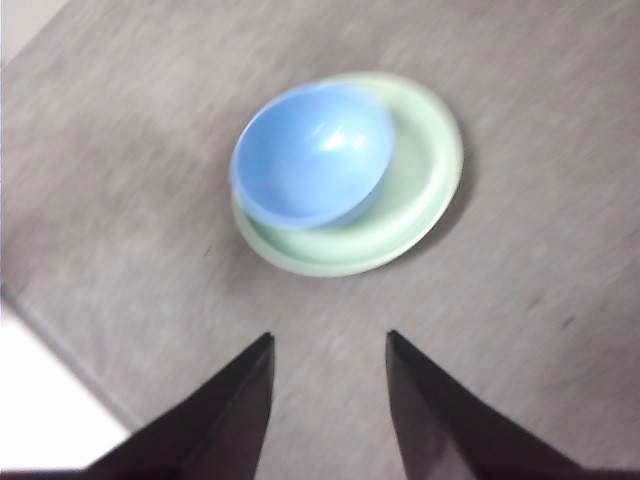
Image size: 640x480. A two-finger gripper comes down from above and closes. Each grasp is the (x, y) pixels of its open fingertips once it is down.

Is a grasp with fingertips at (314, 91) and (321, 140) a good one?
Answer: Yes

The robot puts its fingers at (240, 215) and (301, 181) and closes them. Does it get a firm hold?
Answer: Yes

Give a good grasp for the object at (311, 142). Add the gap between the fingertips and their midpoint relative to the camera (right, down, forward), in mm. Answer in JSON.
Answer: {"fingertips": [[264, 251], [314, 188]], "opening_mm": 70, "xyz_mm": [-33, -16, 385]}

